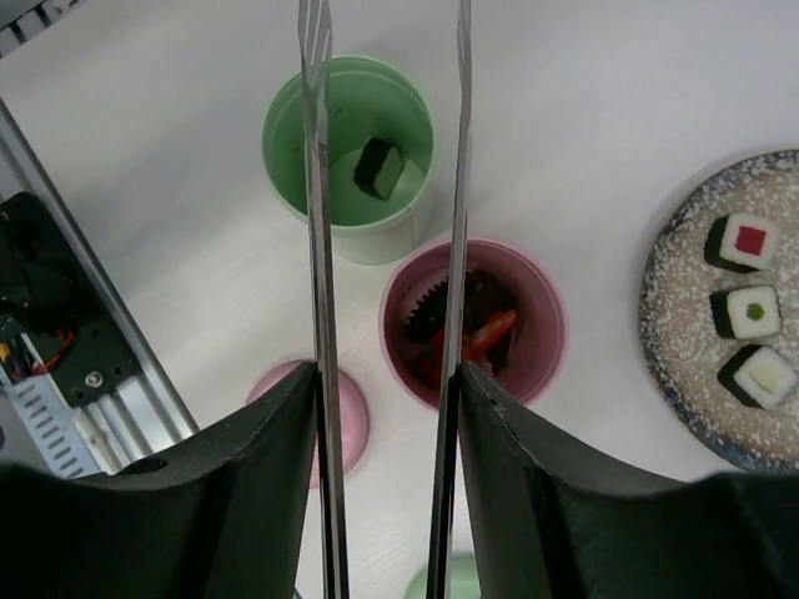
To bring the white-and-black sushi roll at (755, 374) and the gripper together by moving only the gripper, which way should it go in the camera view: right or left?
right
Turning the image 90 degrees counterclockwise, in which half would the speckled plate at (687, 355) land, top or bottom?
top
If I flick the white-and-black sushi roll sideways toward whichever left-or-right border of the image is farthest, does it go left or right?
left
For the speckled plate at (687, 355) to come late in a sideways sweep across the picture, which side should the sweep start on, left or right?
left
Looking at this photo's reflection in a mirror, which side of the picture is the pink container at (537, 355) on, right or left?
left
